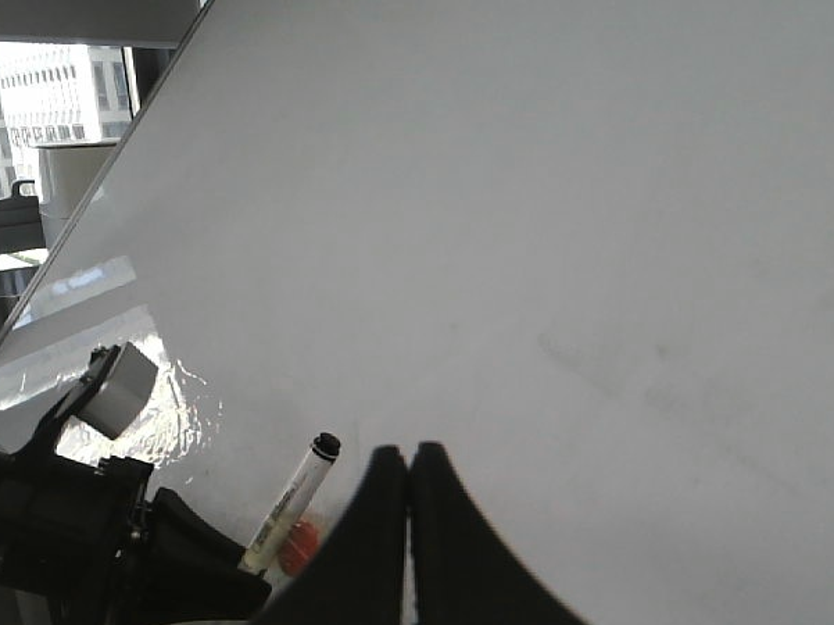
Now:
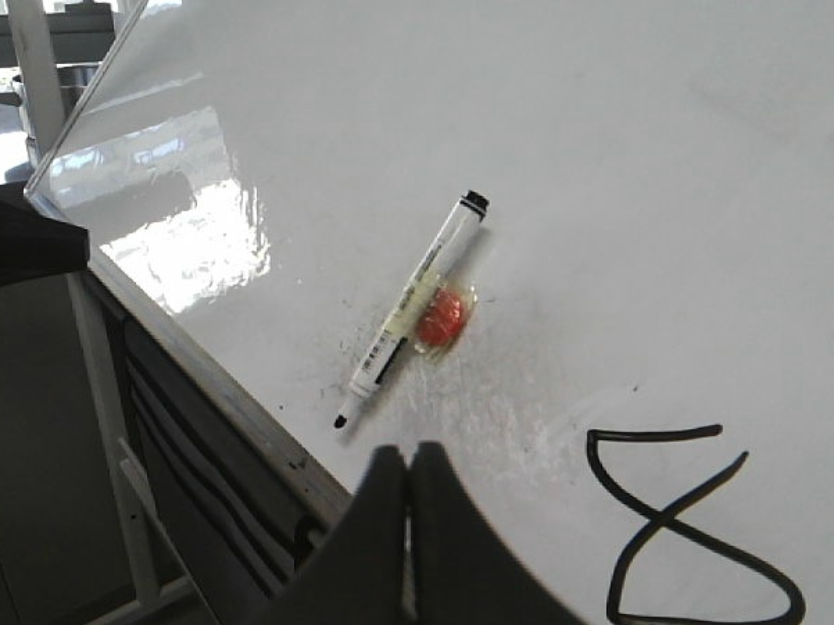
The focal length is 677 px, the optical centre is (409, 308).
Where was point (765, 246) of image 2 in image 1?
[610, 487]
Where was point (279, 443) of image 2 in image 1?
out of view
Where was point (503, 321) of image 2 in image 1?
hidden
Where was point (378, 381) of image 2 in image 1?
hidden
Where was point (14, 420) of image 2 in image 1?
out of view
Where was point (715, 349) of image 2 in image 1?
[583, 582]
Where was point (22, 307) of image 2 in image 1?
out of view
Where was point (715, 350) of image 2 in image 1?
[583, 584]
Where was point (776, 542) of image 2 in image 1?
out of view
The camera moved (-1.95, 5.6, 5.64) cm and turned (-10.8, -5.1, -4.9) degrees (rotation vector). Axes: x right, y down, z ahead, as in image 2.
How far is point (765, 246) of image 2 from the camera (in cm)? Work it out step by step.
Match in image 1: (610, 487)
Lens distortion: small
Without the rotation = (610, 487) rotated by (10.8, 5.1, 4.9) degrees = (659, 378)
Parallax in y = 378 - 246 = 132 px
Pixels from centre = 378 - 308 = 70 px
Depth = (focal length × move down - pixels from centre × move ahead) / parallax = (677 × 5.6 - 70 × 5.64) / 132 = (3791.2 - 394.8) / 132 = 3396.4 / 132 = 25.7 cm
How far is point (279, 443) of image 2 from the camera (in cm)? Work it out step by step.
Match in image 1: out of view, so can't triangulate
Depth ≈ 38.9 cm
